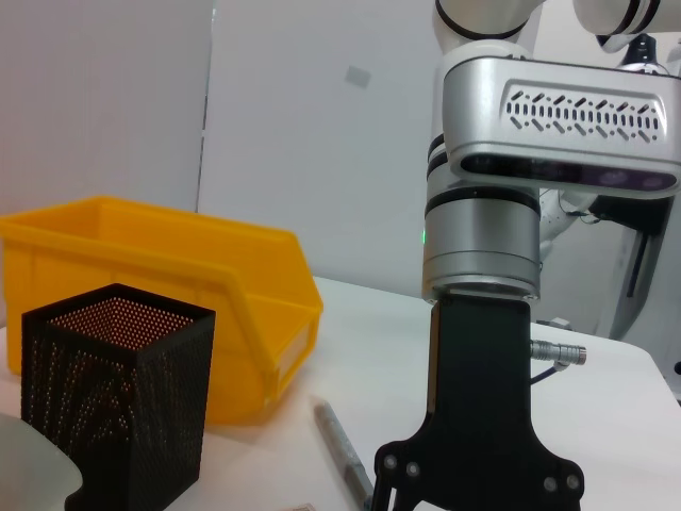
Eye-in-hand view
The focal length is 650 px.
nearer to lens (the pen holder near [112, 395] / the trash can near [161, 281]) ... The pen holder.
the point at [417, 445] vs the point at [604, 318] farther ... The point at [604, 318].
the point at [579, 95] z distance from camera ... 9.4 inches.
lens-to-point at [235, 169] distance ... 33.9 inches.
measured depth of the point at [129, 251] ... 16.9 inches.
the trash can near [161, 281] to the point at [235, 169] dist ... 17.6 inches.
